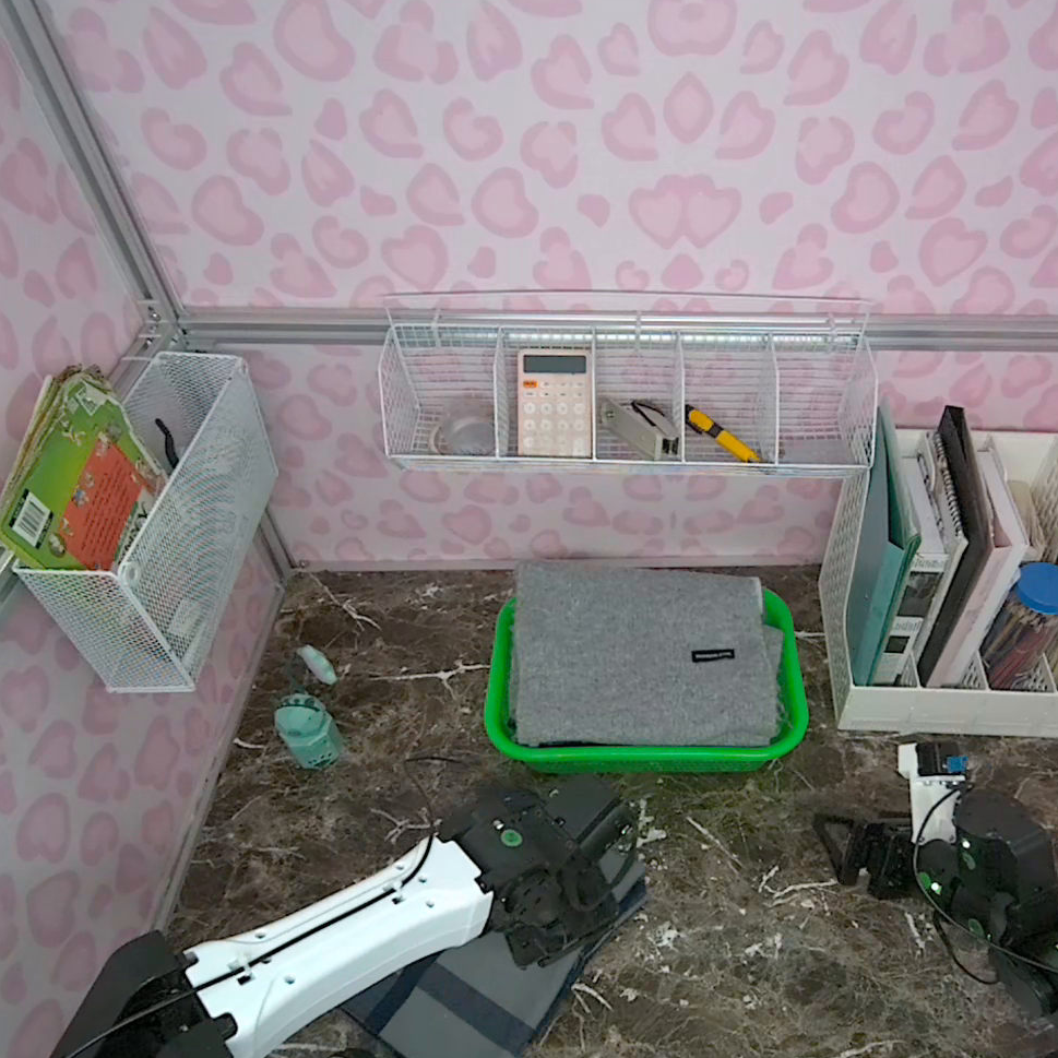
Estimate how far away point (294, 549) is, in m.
1.264
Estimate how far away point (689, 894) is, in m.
0.909
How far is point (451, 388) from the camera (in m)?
1.015
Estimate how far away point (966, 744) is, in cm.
103.1
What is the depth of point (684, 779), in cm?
99.5
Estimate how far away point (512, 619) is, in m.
0.988
